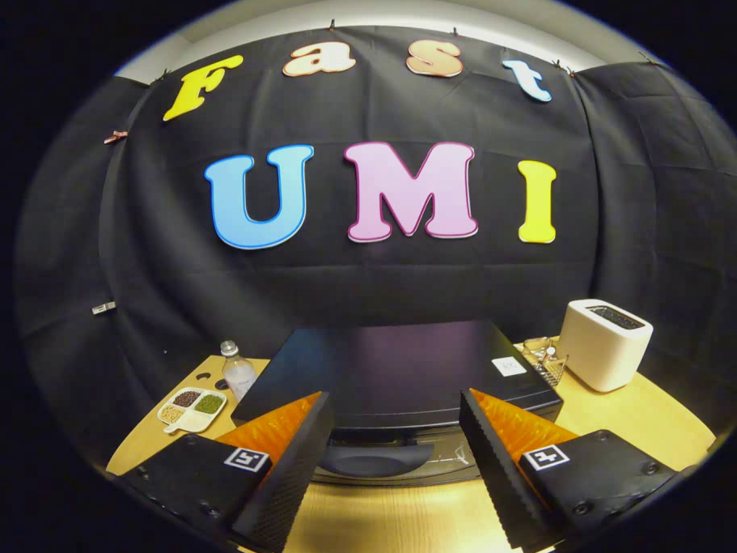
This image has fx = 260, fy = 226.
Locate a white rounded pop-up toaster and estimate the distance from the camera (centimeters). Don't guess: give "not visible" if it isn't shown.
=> (604, 342), 33.2 centimeters
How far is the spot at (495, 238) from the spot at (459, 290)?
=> Approximately 20.2 centimeters.
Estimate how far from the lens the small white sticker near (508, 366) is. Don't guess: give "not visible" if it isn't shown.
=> Approximately 23.8 centimeters.
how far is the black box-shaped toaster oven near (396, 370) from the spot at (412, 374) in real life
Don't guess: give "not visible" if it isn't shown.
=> Approximately 2.0 centimeters.
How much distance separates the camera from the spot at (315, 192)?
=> Approximately 65.1 centimeters.
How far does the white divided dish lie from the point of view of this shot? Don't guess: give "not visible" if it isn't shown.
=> Approximately 38.6 centimeters.
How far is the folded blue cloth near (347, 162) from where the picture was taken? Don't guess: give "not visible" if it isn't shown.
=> not visible
